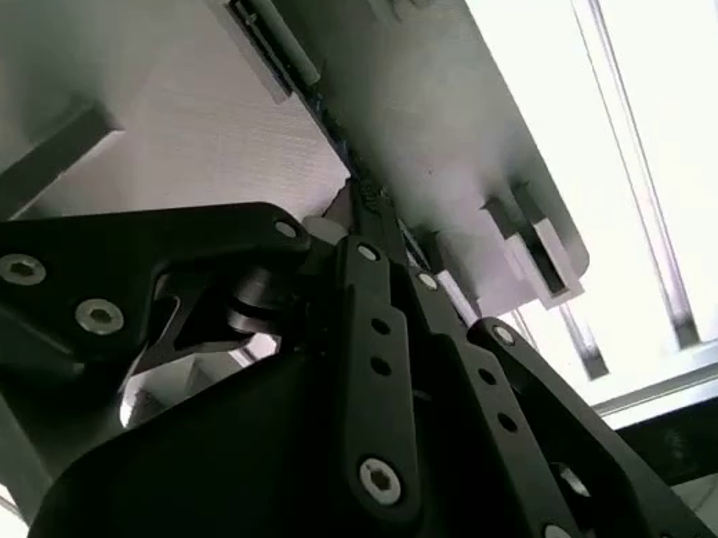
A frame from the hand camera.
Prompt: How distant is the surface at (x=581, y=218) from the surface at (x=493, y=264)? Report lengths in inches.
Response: 1.4 inches

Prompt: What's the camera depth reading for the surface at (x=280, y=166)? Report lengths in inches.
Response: 7.4 inches

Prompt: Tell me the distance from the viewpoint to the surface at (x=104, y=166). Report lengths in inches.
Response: 7.3 inches

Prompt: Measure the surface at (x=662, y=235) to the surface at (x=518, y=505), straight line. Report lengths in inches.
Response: 6.9 inches

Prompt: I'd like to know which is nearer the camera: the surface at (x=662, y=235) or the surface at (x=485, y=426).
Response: the surface at (x=485, y=426)

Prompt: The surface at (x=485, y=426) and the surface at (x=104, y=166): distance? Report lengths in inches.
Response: 6.3 inches

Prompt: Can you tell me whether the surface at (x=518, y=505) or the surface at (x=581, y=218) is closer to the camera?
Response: the surface at (x=518, y=505)

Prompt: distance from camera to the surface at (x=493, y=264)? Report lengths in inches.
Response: 8.4 inches

